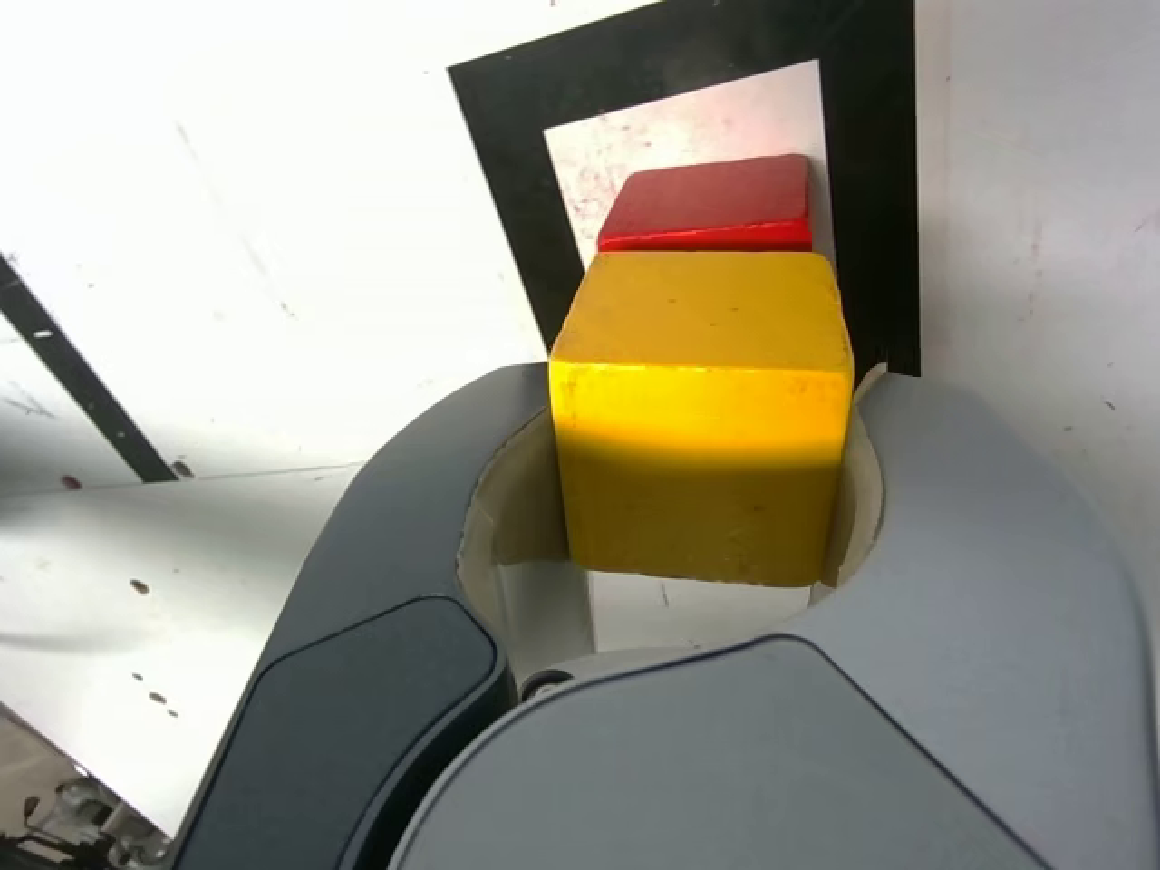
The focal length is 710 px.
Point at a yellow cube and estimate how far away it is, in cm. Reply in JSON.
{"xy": [702, 367], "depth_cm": 9.1}
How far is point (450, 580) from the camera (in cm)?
7.7
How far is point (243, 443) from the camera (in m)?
0.257
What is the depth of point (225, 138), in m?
0.184
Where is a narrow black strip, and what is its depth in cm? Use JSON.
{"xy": [151, 466], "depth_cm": 27.7}
